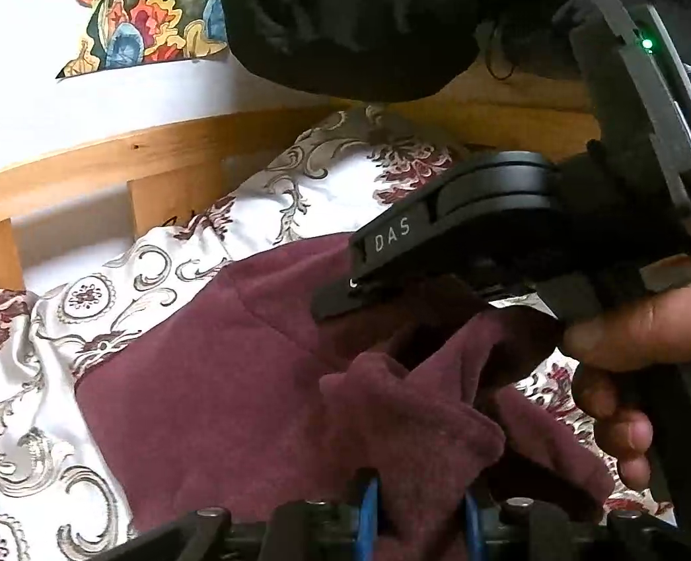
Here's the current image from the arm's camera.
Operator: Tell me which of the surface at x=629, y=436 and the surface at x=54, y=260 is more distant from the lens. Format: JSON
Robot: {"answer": "surface at x=54, y=260"}
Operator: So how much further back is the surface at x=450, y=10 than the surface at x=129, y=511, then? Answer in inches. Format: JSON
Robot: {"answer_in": 5.5}
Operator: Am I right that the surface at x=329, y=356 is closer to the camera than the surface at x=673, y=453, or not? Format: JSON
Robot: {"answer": false}
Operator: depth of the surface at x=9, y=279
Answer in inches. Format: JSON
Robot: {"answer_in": 17.4}
